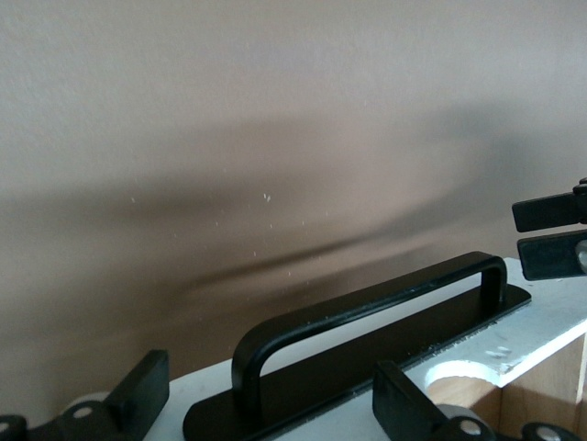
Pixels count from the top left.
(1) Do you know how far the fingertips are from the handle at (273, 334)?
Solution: I'd put it at 0.027 m.
